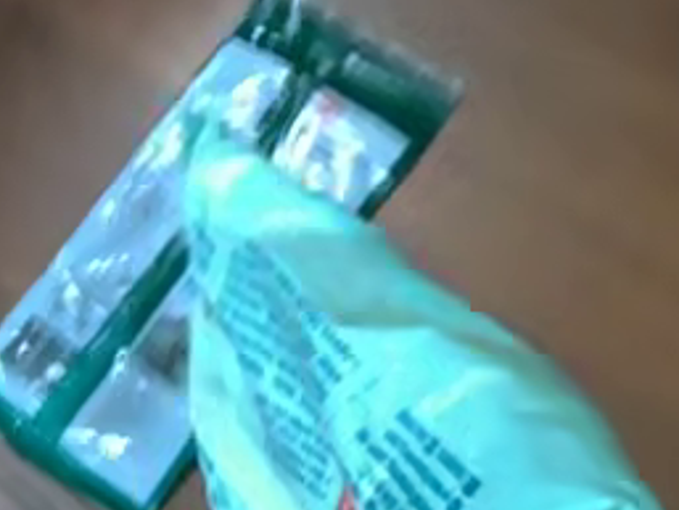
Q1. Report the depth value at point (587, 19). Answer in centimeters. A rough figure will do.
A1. About 48 cm

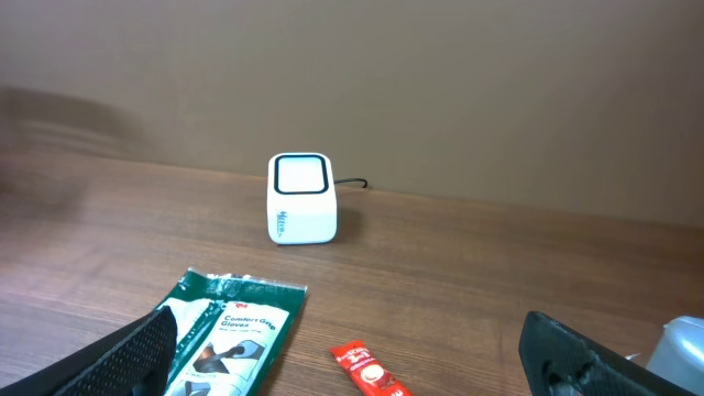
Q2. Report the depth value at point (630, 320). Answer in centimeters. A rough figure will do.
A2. About 37 cm

